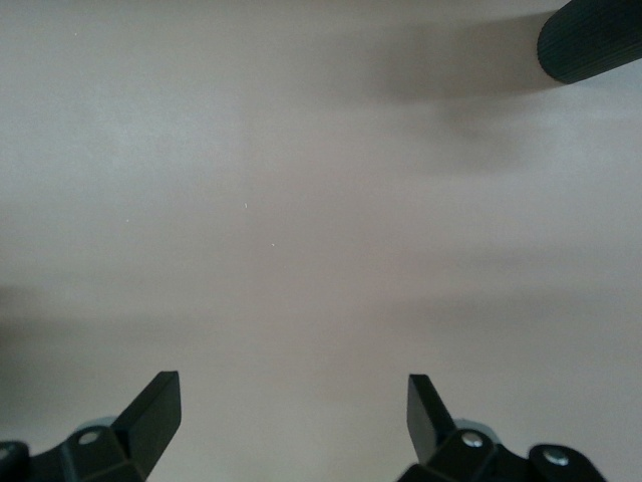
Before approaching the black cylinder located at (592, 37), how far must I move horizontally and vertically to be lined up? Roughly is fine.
right: 0.28 meters, then up: 0.24 meters
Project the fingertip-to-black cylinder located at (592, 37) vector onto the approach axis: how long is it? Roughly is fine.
0.25 meters
